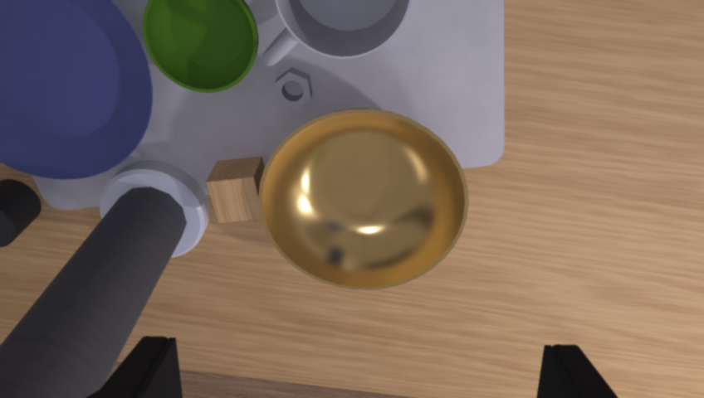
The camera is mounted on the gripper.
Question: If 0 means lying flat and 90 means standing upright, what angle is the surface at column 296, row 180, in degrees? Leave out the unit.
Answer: 40

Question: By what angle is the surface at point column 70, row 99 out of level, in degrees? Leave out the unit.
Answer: 0

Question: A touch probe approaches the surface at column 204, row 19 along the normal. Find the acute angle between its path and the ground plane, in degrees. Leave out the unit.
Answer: 90

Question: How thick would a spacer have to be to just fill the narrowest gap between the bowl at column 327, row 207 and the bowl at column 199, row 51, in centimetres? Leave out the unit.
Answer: 5.3

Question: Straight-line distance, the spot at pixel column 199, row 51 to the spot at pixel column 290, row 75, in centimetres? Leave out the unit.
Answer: 7.1

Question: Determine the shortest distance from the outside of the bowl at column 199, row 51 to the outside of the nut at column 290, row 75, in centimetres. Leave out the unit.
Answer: 2.1

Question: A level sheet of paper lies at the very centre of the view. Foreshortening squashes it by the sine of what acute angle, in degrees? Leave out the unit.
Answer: 60

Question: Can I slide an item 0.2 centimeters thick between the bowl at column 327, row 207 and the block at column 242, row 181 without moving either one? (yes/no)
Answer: yes

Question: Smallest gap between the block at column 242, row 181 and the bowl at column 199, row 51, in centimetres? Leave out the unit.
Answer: 6.7

